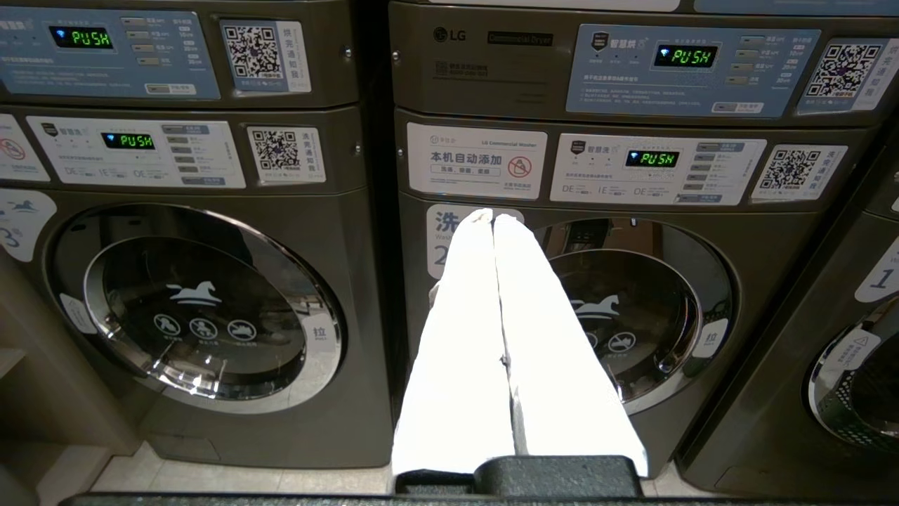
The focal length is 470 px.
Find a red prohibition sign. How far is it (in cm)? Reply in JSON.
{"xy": [520, 164], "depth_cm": 66.6}
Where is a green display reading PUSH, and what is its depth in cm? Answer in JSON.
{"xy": [641, 159], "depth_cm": 64.7}
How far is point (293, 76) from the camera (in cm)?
61.2
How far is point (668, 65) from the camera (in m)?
0.566
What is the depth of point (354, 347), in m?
0.977
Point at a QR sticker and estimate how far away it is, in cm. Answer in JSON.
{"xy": [847, 62], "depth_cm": 56.3}
